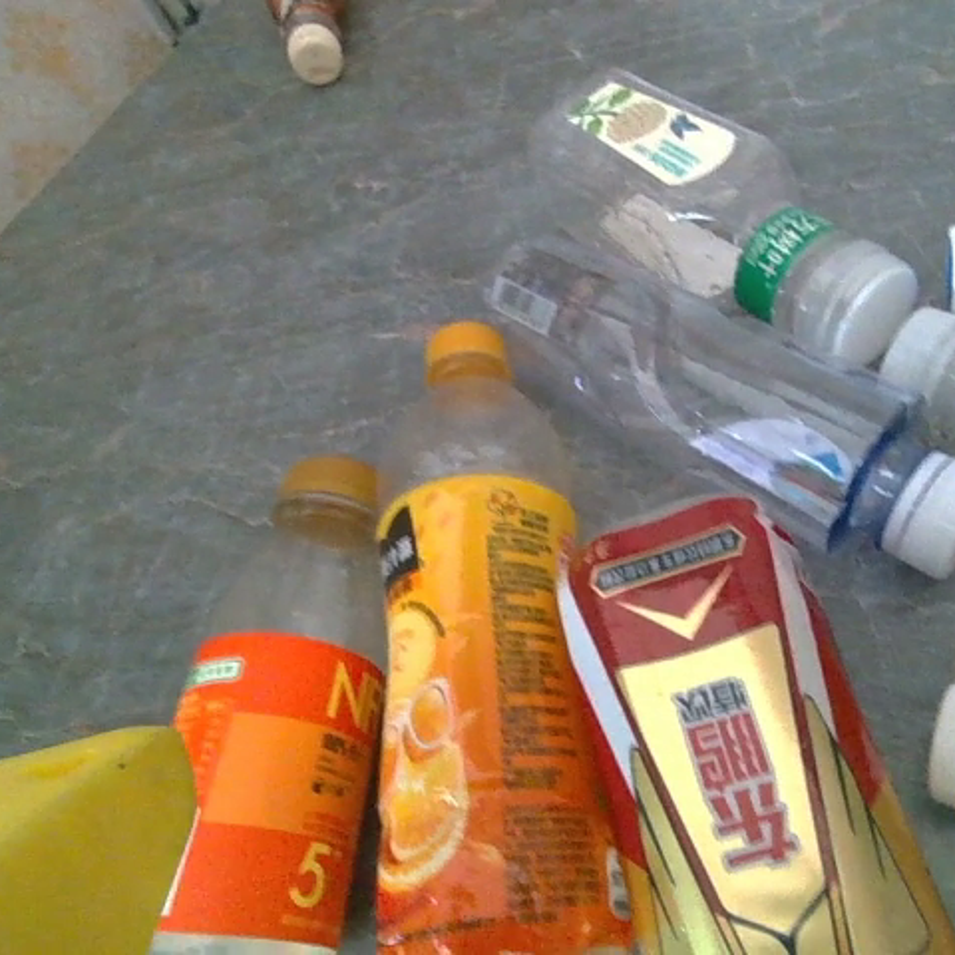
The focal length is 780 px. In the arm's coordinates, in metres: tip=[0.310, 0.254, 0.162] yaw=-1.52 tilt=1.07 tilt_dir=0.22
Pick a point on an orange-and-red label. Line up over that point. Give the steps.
Orange-and-red label: at (277, 721)
Spot straight below the gripper: (693, 854)
Offset right in the picture ≈ -0.111 m
Offset up in the picture ≈ 0.038 m
Picture right, in the arm's axes = (cos(yaw), sin(yaw)) = (cos(-1.52), sin(-1.52)) = (0.051, -0.999)
Picture up, in the arm's axes = (-sin(yaw), cos(yaw)) = (0.999, 0.051)
Move = offset right × picture right + offset up × picture up = -0.111 × (0.051, -0.999) + 0.038 × (0.999, 0.051) = (0.032, 0.113) m
Goal = tip + move = (0.310, 0.254) + (0.032, 0.113) = (0.342, 0.367) m
Length of the move = √(0.032² + 0.113²) = 0.117 m
Lined up before moving (within 0.02 m)? 0.117 ≥ 0.02, so no
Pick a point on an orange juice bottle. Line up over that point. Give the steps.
Orange juice bottle: at (498, 860)
Spot straight below the gripper: (693, 854)
Offset right in the picture ≈ -0.043 m
Offset up in the picture ≈ 0.001 m
Picture right, in the arm's axes = (cos(yaw), sin(yaw)) = (cos(-1.52), sin(-1.52)) = (0.051, -0.999)
Picture up, in the arm's axes = (-sin(yaw), cos(yaw)) = (0.999, 0.051)
Move = offset right × picture right + offset up × picture up = -0.043 × (0.051, -0.999) + 0.001 × (0.999, 0.051) = (-0.001, 0.043) m
Goal = tip + move = (0.310, 0.254) + (-0.001, 0.043) = (0.309, 0.297) m
Length of the move = √((-0.001)² + 0.043²) = 0.043 m
Lined up before moving (within 0.02 m)? 0.043 ≥ 0.02, so no
